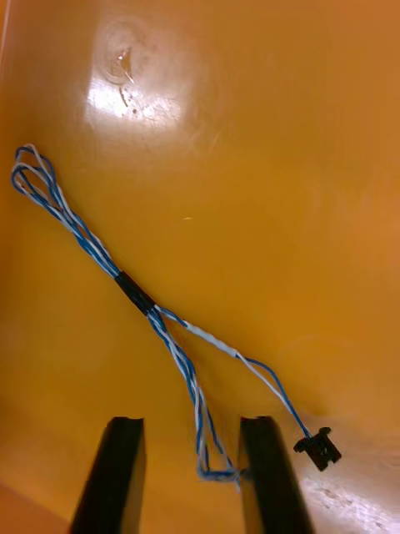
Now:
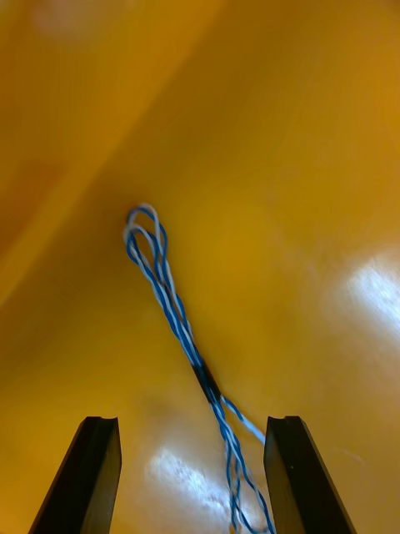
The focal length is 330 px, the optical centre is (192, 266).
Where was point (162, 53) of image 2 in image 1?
out of view
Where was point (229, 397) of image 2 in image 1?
[166, 305]
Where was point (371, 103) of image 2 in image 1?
out of view
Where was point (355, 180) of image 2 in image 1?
[186, 30]
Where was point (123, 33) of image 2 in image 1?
out of view
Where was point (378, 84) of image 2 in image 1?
out of view
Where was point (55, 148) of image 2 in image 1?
out of view
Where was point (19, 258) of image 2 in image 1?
out of view
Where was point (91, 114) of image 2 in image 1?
out of view
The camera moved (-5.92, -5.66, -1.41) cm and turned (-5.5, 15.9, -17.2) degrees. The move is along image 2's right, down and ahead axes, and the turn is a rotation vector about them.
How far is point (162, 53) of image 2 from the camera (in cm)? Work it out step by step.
Match in image 1: out of view, so can't triangulate
Depth ≈ 10.2 cm
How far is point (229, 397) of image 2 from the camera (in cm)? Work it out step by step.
Match in image 1: (166, 305)
Lens distortion: small
With the camera's turn undone = (166, 305) rotated by (5.5, -15.9, 17.2) degrees = (65, 251)
Disparity in x = 65 - 229 = -164 px
Pixels from centre = 65 - 192 = -127 px
Depth = (focal length * move right - pixels from centre * move ahead) / disparity = (330 * (-5.92) - (-127) * (-1.41)) / (-164) = (-1953.6 - 179.07) / (-164) = -2132.67 / (-164) = 13.0 cm
